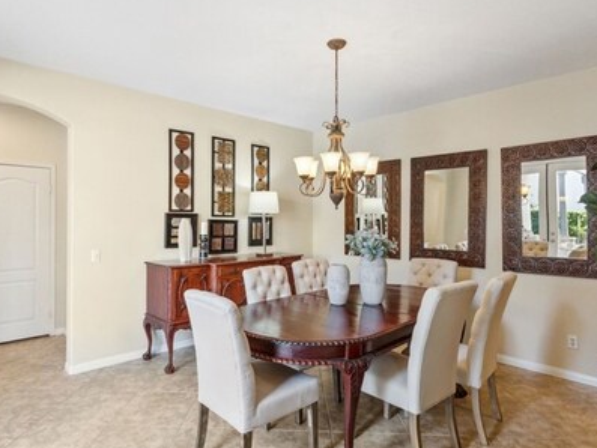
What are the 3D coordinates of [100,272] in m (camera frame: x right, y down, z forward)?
(-1.86, 0.45, 3.56)

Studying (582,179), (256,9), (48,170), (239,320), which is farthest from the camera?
(48,170)

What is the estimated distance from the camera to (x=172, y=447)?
91.5 inches

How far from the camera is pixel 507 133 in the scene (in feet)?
12.7

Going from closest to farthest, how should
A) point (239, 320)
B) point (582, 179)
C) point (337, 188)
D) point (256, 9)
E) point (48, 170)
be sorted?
point (239, 320) → point (256, 9) → point (337, 188) → point (582, 179) → point (48, 170)

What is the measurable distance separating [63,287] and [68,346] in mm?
1430

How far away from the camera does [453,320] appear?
222cm

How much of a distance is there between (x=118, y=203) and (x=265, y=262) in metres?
1.58

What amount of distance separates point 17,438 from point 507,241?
4.15 meters

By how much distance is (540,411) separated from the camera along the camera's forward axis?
2.95 m

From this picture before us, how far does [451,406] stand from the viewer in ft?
7.71

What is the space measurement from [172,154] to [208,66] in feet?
3.73

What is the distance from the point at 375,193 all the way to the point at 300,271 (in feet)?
5.67

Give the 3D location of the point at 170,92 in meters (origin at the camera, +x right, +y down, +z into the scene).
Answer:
(-1.28, -1.31, 3.84)

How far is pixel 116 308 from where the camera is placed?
3.65 metres

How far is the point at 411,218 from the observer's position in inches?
177

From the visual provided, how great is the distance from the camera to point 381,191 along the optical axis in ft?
15.6

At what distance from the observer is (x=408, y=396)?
2.15 meters

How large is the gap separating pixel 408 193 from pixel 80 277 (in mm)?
3484

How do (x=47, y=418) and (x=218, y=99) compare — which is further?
(x=218, y=99)

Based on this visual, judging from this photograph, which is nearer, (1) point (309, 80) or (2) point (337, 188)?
(2) point (337, 188)

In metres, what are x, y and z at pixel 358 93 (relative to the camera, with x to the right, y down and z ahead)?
(0.58, -1.29, 3.97)

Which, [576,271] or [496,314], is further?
[576,271]
